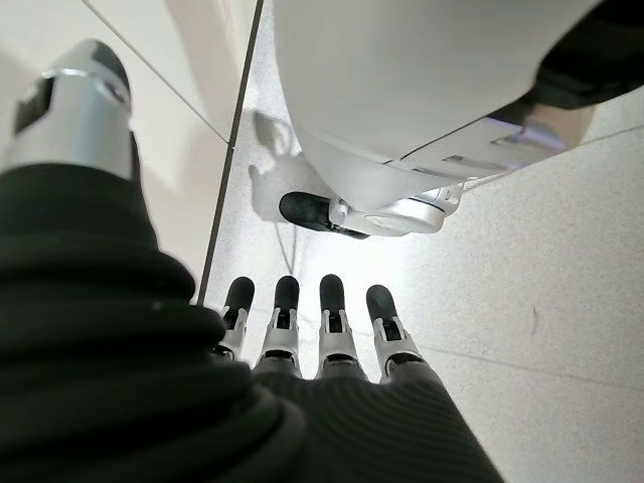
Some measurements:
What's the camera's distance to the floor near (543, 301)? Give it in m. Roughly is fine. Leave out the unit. 0.61
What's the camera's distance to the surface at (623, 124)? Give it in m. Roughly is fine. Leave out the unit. 0.63
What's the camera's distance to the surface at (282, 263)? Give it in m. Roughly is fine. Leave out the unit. 0.61
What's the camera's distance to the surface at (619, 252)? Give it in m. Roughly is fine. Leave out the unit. 0.62
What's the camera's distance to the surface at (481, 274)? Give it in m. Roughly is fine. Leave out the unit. 0.61
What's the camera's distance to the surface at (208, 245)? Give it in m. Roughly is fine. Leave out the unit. 0.55
